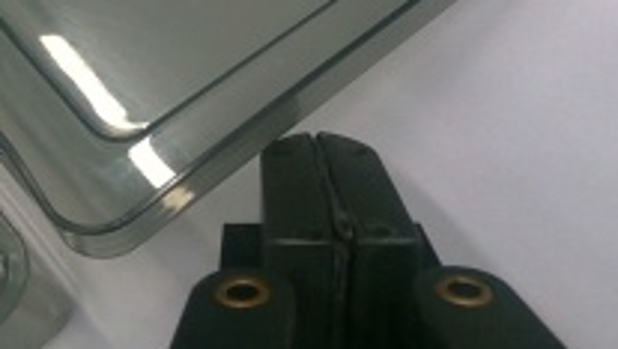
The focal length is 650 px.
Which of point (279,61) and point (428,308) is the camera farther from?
point (279,61)
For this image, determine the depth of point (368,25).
12.8 centimeters
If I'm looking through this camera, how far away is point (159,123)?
11.8 centimeters
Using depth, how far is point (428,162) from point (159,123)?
4.9 centimeters
